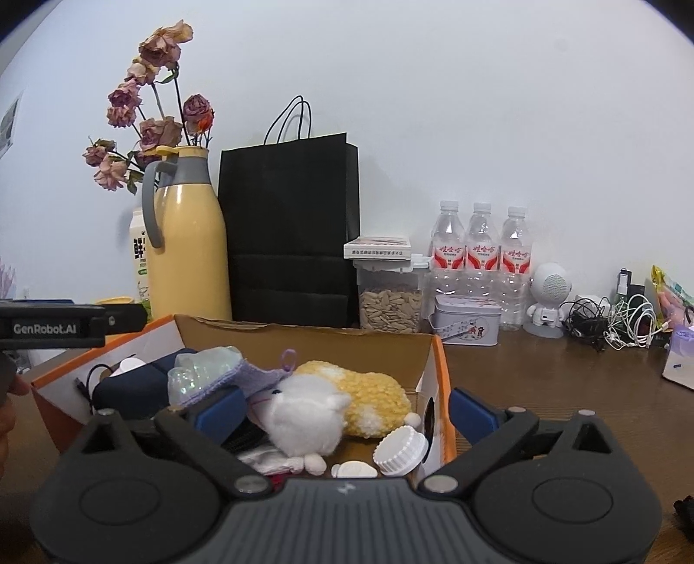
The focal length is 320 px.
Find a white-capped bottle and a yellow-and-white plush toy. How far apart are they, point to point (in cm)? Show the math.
White-capped bottle: pixel (401, 451), depth ~ 20.5 cm
Yellow-and-white plush toy: pixel (347, 399), depth ~ 19.4 cm
Difference across the image ~ 5.6 cm
Depth difference = 20.5 - 19.4 = 1.1 cm
Distance = sqrt(difference across the image**2 + depth difference**2) = sqrt(5.6**2 + 1.1**2) = 5.7 cm
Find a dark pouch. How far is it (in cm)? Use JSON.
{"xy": [130, 388], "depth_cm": 20.0}
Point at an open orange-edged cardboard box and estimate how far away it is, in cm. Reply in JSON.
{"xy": [438, 365], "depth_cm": 25.3}
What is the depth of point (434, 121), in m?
0.521
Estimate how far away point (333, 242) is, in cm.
50.4
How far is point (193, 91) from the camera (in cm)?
58.8
